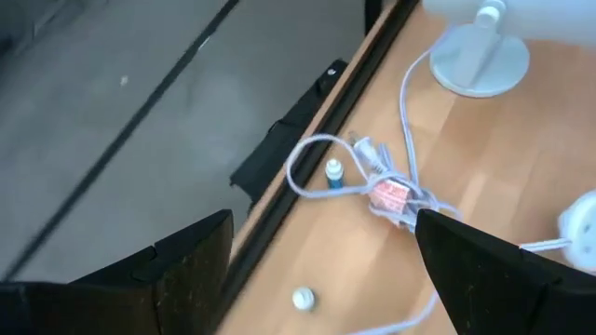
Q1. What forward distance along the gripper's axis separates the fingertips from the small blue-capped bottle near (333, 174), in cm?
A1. 18.7

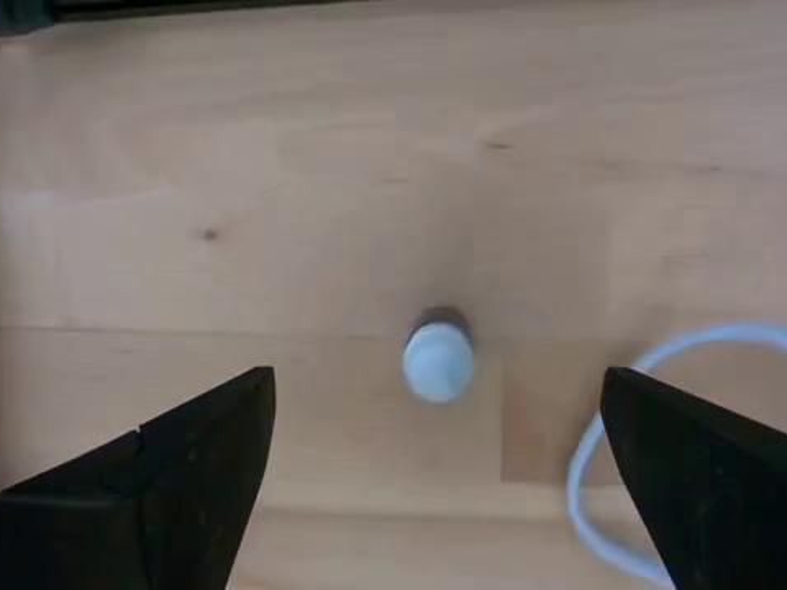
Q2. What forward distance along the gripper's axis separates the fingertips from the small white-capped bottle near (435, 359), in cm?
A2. 2.3

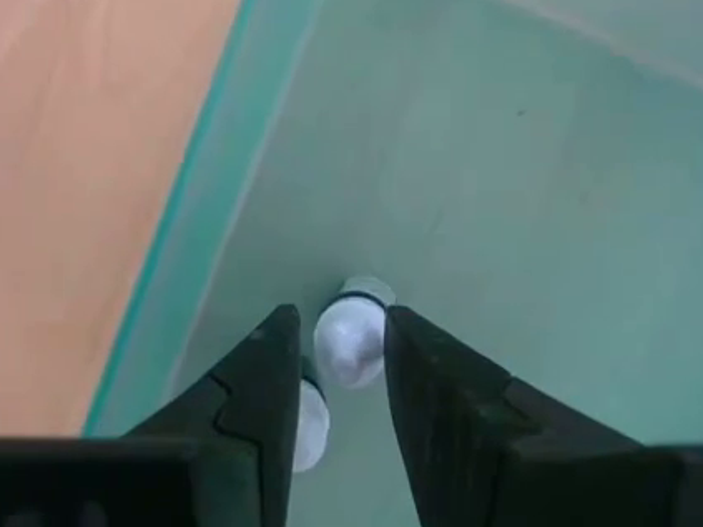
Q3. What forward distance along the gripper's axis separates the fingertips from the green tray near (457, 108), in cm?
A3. 6.1

